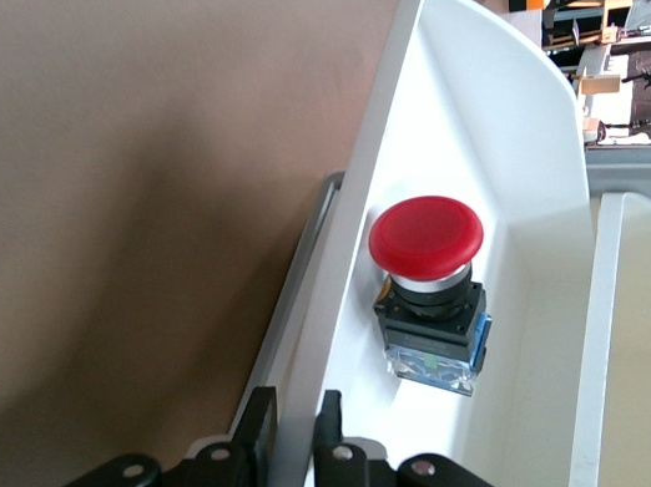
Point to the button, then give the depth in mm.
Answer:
(424, 237), 166 mm

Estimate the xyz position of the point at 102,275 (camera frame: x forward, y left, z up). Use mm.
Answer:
(246, 114, -16)

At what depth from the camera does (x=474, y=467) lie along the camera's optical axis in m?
0.283

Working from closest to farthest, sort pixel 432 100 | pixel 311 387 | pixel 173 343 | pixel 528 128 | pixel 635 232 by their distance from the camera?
pixel 311 387
pixel 432 100
pixel 528 128
pixel 173 343
pixel 635 232

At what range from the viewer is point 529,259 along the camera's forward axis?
35.0 cm

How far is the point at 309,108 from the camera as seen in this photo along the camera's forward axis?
0.390 meters

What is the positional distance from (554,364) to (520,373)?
0.023m

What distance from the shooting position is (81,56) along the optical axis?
0.735ft

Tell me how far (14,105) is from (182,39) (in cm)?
10.5

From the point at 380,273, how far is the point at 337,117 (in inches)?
10.25

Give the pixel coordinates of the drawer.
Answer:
(472,80)

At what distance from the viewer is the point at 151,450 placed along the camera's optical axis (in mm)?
284

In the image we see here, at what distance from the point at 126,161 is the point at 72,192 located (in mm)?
34

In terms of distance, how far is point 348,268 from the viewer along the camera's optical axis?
0.153 metres

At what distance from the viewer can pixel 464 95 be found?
24.9 cm

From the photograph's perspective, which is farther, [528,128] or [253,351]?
[253,351]

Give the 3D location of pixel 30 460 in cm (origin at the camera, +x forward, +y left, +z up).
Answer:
(22.3, 13.6, -10.0)

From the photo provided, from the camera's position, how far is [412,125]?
223 mm

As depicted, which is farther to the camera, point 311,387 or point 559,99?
point 559,99
